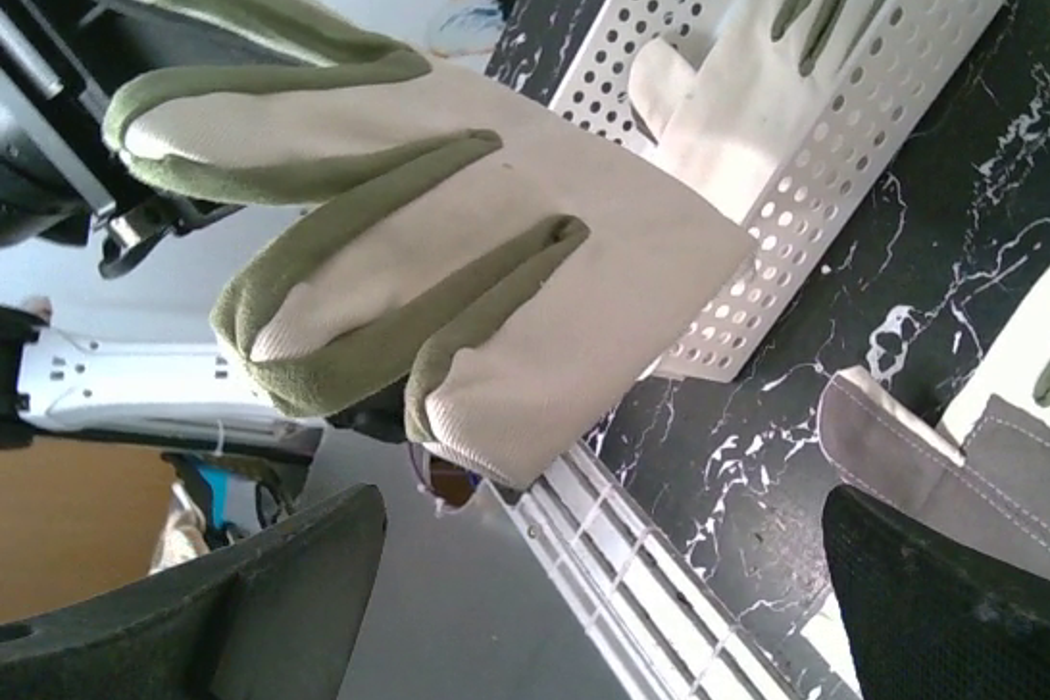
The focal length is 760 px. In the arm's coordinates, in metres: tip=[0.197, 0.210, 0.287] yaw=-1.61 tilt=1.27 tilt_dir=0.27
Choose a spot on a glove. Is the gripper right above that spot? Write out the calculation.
Glove: pixel (493, 256)
Spot straight below the gripper: (1037, 565)
Offset right in the image ≈ -0.020 m
Offset up in the image ≈ 0.054 m
Image right, in the arm's axes = (cos(yaw), sin(yaw)) = (cos(-1.61), sin(-1.61)) = (-0.039, -0.999)
Image up, in the arm's axes = (-sin(yaw), cos(yaw)) = (0.999, -0.039)
Move = offset right · image right + offset up · image up = -0.020 · (-0.039, -0.999) + 0.054 · (0.999, -0.039) = (0.055, 0.018) m
New position = tip + move = (0.197, 0.210) + (0.055, 0.018) = (0.252, 0.228) m
Length of the move = √(0.055² + 0.018²) = 0.058 m
Lined up (within 0.02 m)? 0.058 ≥ 0.02, so no
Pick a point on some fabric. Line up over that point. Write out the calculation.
Fabric: pixel (1027, 499)
Spot straight below the gripper: (1037, 565)
Offset right in the image ≈ 0.004 m
Offset up in the image ≈ 0.028 m
Image right, in the arm's axes = (cos(yaw), sin(yaw)) = (cos(-1.61), sin(-1.61)) = (-0.039, -0.999)
Image up, in the arm's axes = (-sin(yaw), cos(yaw)) = (0.999, -0.039)
Move = offset right · image right + offset up · image up = 0.004 · (-0.039, -0.999) + 0.028 · (0.999, -0.039) = (0.028, -0.005) m
New position = tip + move = (0.197, 0.210) + (0.028, -0.005) = (0.225, 0.205) m
Length of the move = √(0.028² + (-0.005)²) = 0.028 m
Lined up before moving (within 0.02 m)? 0.028 ≥ 0.02, so no
